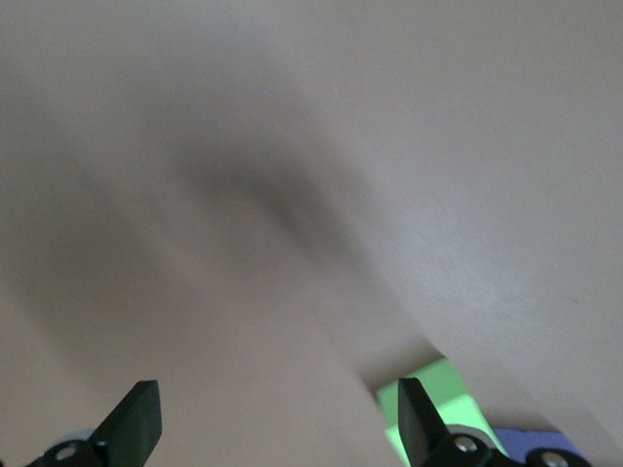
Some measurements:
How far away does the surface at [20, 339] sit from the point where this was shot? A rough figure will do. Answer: 341 mm
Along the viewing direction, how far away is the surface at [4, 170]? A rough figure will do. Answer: 329 mm
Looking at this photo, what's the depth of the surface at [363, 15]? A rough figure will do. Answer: 292 mm
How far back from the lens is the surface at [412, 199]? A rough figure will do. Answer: 300 mm
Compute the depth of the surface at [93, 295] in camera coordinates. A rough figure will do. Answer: 331 mm
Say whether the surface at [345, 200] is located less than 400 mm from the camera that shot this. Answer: yes
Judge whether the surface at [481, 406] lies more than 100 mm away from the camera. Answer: yes
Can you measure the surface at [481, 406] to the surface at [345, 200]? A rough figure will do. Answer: 190 mm
